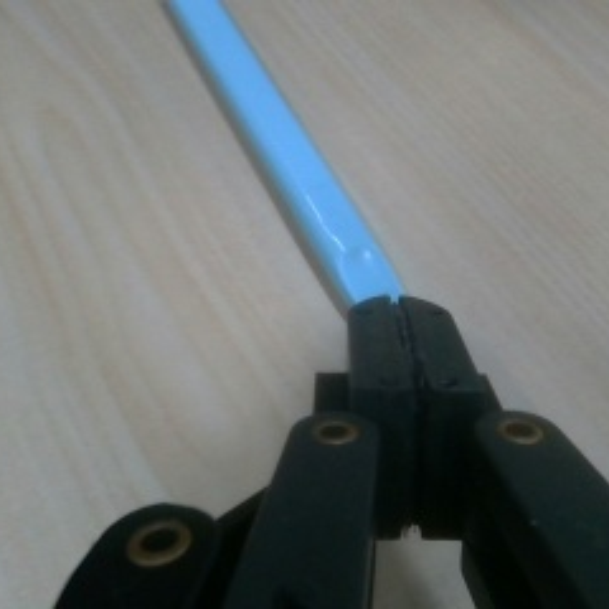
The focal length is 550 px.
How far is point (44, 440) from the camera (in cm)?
10.6
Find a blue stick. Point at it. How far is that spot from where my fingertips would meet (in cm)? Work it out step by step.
Where the fingertips would meet: at (385, 336), depth ≈ 11.2 cm
Blue stick: at (280, 158), depth ≈ 12.9 cm
Forward = object depth − fingertip depth = 12.9 − 11.2 = 1.7 cm
Right of the fingertips ≈ -2.3 cm
Down from the fingertips ≈ -4.0 cm
Total distance = √(forward² + right² + down²) = √(1.7² + (-2.3)² + (-4.0)²) = 4.9 cm
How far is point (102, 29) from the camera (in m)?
0.149
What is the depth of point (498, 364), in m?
0.115
